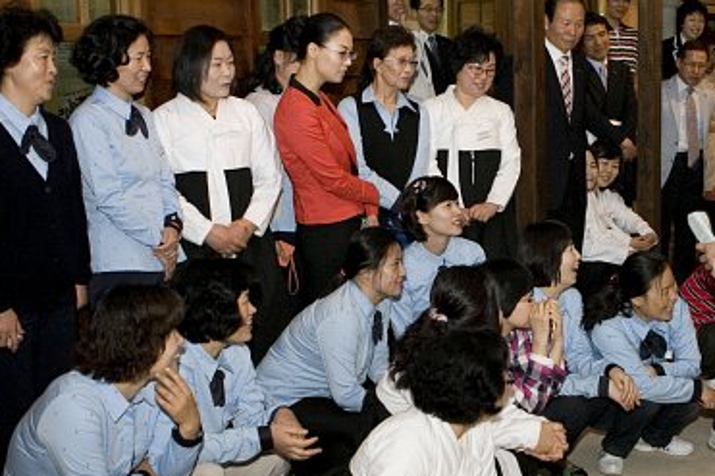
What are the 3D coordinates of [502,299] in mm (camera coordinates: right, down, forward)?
(495, 211, 4185)

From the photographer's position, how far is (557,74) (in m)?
6.52

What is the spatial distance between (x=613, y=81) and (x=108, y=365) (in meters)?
4.54

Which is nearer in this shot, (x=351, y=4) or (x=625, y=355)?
(x=625, y=355)

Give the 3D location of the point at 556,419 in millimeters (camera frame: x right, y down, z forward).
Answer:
(753, 688, 4613)

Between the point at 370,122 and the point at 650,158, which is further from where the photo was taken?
the point at 650,158

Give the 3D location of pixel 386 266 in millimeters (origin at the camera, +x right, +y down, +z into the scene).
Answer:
(100, 99, 4198)

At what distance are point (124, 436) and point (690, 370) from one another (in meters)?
2.57

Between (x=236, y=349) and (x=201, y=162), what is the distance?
1.05m

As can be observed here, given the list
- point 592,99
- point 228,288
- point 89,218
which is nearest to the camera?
point 228,288

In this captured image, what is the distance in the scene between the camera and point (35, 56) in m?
4.13

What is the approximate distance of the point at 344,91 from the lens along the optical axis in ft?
22.7

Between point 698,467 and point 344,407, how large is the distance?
159cm

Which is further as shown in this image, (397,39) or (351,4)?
(351,4)

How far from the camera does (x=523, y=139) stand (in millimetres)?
6292

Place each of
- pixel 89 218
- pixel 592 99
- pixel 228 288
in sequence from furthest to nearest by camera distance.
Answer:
pixel 592 99
pixel 89 218
pixel 228 288

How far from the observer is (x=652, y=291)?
487 centimetres

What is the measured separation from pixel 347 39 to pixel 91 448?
245 centimetres

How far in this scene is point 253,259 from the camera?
203 inches

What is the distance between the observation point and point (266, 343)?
530 cm

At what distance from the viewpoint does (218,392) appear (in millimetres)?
3919

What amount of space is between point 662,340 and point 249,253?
1732mm

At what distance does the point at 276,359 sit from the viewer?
4.44 meters
